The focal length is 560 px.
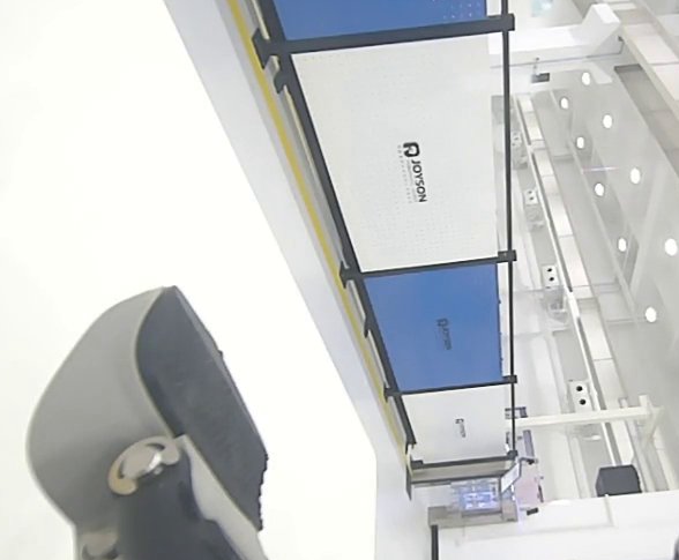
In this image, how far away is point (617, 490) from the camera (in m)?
3.533

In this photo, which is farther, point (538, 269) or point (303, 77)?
point (538, 269)

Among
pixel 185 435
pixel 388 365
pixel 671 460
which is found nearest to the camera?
pixel 185 435

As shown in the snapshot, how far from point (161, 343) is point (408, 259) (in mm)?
3064

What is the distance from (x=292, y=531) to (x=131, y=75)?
1.536 feet

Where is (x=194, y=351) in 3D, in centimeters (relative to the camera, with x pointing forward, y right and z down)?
(11.3, -2.8, 1.4)

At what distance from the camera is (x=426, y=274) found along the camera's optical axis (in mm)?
3094

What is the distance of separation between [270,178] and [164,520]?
2.465 metres

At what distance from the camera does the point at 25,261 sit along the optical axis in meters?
0.301

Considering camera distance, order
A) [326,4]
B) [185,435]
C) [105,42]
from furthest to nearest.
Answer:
1. [326,4]
2. [105,42]
3. [185,435]

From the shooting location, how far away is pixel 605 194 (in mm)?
6063

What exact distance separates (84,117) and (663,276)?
19.184ft

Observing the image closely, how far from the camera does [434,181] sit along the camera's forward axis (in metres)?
2.730

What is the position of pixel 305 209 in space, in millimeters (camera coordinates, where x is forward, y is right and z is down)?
(2862, -165, -365)

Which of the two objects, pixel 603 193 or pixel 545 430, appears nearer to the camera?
pixel 545 430

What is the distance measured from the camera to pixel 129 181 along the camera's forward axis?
393 millimetres

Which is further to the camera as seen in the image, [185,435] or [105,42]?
[105,42]

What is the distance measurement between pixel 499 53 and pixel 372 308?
173.0 cm

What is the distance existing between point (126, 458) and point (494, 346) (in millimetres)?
3512

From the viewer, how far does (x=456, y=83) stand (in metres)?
2.336

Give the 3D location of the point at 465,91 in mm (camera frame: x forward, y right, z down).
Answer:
(2356, 572, -861)

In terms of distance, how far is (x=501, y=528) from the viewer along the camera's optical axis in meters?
3.664

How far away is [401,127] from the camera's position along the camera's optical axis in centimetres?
255.3
